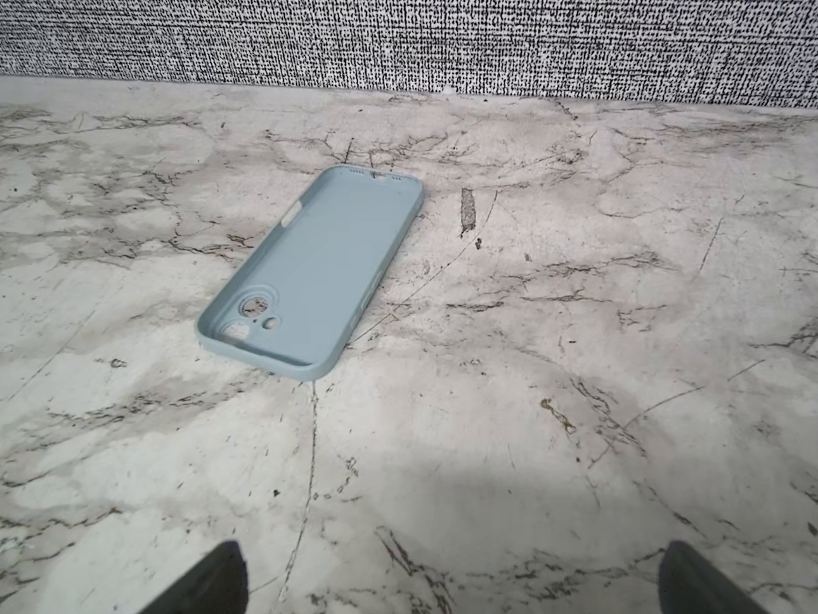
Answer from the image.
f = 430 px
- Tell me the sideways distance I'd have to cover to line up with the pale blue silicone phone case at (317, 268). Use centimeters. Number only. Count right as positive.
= -7.6
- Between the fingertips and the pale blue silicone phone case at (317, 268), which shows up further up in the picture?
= the pale blue silicone phone case at (317, 268)
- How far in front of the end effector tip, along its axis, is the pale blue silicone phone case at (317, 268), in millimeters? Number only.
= 173
